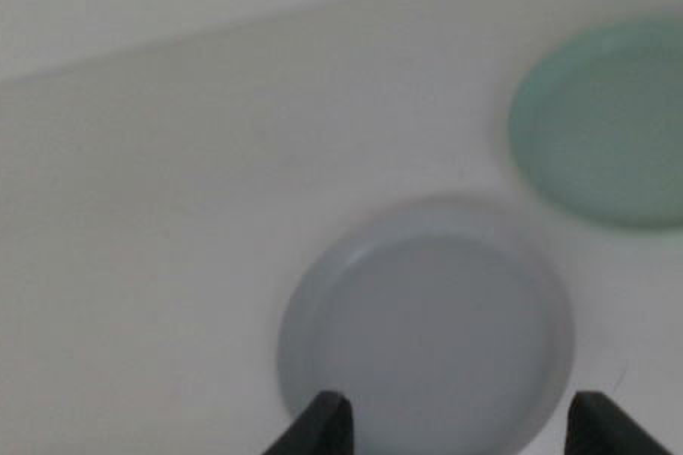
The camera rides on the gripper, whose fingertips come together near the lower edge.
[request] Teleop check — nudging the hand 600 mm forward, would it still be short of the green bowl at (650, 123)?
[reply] no
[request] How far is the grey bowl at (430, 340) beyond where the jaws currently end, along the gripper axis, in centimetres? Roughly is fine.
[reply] Along the gripper's pointing direction, the grey bowl at (430, 340) lies ahead of the fingertips by 27 cm.
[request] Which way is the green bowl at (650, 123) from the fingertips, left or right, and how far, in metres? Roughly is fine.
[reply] Taken left-right from the claw, the green bowl at (650, 123) is located 0.15 m right.
